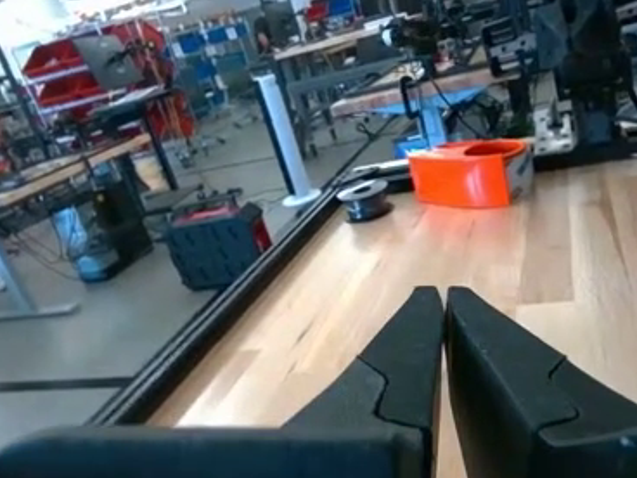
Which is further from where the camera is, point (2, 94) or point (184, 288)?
point (2, 94)

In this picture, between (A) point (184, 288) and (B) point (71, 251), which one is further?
(B) point (71, 251)

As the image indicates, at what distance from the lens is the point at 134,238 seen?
172.00 inches

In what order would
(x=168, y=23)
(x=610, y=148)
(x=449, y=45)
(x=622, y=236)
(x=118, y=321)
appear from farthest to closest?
(x=168, y=23) > (x=118, y=321) > (x=449, y=45) > (x=610, y=148) > (x=622, y=236)

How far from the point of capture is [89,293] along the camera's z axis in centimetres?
408.5

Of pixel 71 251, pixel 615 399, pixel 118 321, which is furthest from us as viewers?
pixel 71 251

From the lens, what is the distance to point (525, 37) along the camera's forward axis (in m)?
0.546

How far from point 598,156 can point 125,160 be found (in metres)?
4.210

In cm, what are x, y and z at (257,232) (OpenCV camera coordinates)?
(-34.3, -3.8, 333.6)

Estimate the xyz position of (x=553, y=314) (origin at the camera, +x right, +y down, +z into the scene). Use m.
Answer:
(0.181, 0.058, 0.414)

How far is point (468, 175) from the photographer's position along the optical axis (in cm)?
66.0

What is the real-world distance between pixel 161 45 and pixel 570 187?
500.4cm

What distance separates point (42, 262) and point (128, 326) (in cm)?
170.3

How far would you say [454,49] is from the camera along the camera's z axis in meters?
2.649

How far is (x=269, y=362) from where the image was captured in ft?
1.610

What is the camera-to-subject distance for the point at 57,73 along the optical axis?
4.456 m

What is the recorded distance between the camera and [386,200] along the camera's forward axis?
0.754 meters

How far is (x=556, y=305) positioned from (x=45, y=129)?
4.522 meters

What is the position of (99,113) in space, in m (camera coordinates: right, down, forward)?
(-1.629, -0.951, 4.434)

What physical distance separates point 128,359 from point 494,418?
3.096 m

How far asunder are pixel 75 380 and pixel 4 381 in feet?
1.696

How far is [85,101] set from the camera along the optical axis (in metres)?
4.576
